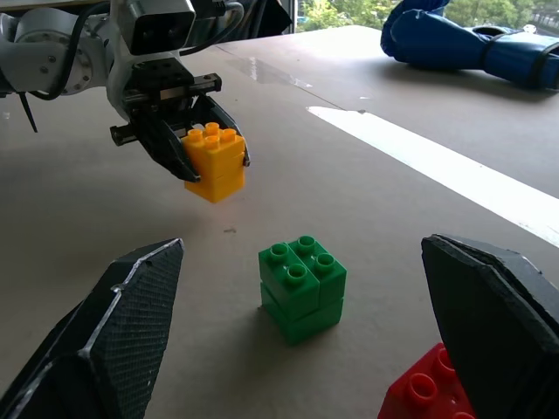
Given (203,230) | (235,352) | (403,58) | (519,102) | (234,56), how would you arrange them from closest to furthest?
(235,352) < (203,230) < (519,102) < (403,58) < (234,56)

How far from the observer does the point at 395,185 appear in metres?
0.283

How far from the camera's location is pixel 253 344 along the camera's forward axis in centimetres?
17.1

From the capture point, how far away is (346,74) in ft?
1.780

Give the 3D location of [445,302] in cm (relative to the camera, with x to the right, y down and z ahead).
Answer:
(4.2, 2.3, 8.6)

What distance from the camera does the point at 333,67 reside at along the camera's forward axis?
1.895 feet

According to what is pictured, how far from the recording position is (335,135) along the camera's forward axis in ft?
1.182

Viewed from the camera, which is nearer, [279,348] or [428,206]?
[279,348]

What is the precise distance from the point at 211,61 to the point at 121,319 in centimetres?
62.8

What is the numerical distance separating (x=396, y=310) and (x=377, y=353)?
0.096ft

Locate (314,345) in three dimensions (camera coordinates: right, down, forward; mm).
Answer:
(19, 66, 170)

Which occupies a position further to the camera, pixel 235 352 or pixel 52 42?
pixel 52 42

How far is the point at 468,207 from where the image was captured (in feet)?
0.847

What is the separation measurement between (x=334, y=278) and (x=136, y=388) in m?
0.100

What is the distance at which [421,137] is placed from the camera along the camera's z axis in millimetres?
356

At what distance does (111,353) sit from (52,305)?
159 millimetres

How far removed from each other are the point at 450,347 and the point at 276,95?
0.428 m

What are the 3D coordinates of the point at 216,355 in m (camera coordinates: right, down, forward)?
(-0.028, 0.069, 0.165)

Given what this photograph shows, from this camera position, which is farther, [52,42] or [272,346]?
[52,42]

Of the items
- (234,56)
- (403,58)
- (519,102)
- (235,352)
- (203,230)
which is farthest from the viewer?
(234,56)

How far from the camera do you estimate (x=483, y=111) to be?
41.1 centimetres

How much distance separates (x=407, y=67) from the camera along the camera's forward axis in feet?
1.894

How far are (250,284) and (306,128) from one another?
22.4cm
